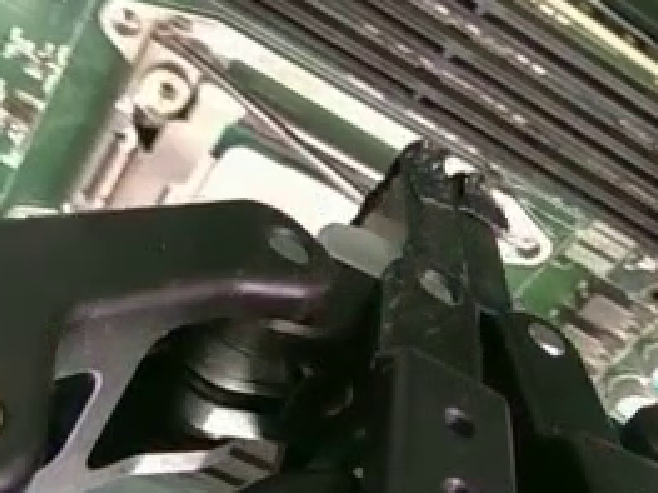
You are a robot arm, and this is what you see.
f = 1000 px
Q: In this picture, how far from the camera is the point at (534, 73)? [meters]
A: 0.187 m
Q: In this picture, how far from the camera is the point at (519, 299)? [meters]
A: 0.220 m
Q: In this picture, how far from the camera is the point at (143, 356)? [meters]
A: 0.098 m
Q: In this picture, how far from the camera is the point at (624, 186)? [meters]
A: 0.200 m
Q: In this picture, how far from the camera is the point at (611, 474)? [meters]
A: 0.093 m
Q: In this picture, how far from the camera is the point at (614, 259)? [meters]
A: 0.212 m
